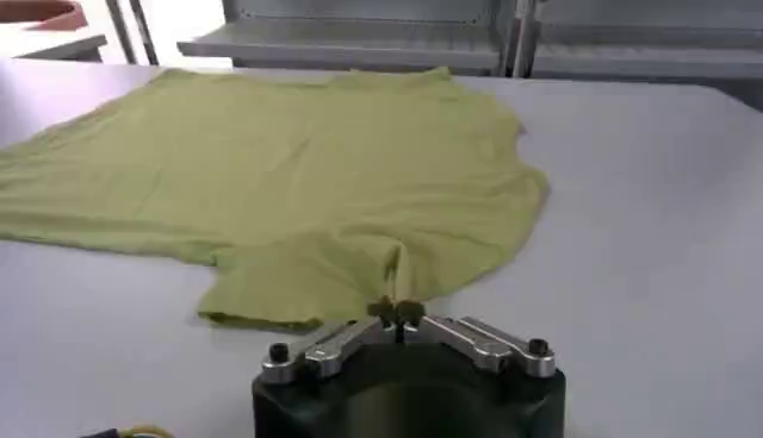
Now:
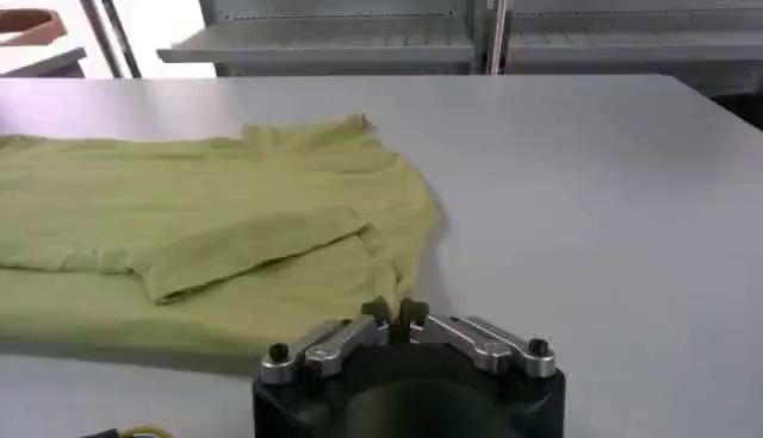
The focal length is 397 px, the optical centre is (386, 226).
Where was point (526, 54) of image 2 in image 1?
[551, 64]
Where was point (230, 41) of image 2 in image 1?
[251, 37]
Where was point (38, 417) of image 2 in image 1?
[34, 413]
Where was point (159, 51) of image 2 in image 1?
[179, 44]
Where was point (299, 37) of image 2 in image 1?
[321, 36]
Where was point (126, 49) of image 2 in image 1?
[147, 39]
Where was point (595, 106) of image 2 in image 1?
[634, 115]
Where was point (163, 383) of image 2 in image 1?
[177, 383]
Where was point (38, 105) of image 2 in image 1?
[56, 85]
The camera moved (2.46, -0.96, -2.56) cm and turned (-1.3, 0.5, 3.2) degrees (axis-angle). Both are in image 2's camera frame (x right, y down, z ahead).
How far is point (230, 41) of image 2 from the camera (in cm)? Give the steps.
Same point in image 1: (251, 37)
Lens distortion: small
Without the rotation = (251, 37) rotated by (1.3, -0.5, -3.2) degrees = (235, 33)
Disparity in y = 33 − 41 = -8 px, too small to triangulate
Depth by eye ≈ 118.7 cm
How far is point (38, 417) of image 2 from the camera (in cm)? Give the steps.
Same point in image 1: (34, 413)
Lens distortion: small
Without the rotation = (34, 413) rotated by (1.3, -0.5, -3.2) degrees = (42, 423)
Disparity in y = 423 − 417 = 6 px, too small to triangulate
Depth by eye ≈ 21.2 cm
